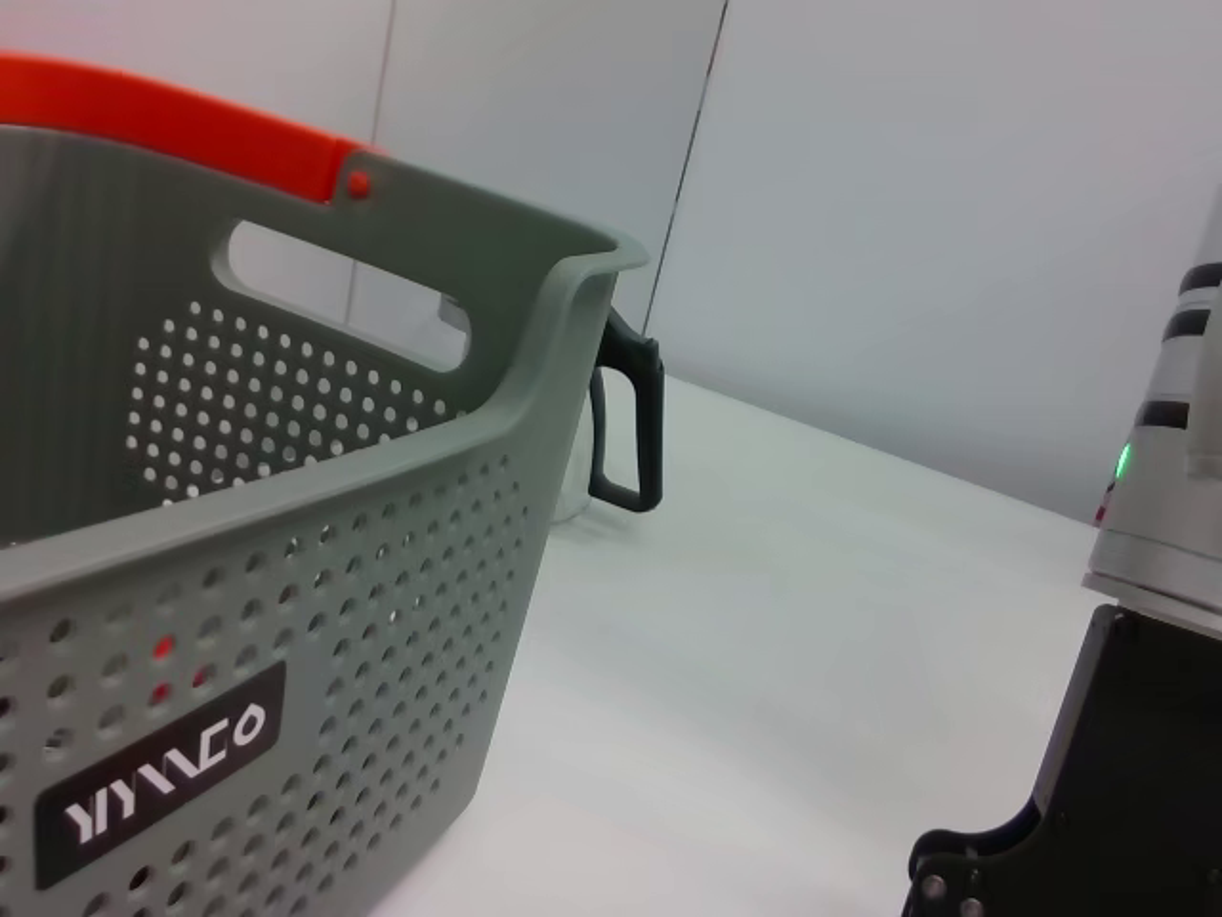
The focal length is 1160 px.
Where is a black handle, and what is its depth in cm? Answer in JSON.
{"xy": [625, 352], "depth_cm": 59.1}
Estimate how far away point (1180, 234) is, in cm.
83.8
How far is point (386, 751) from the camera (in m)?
0.297
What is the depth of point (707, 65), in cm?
92.7
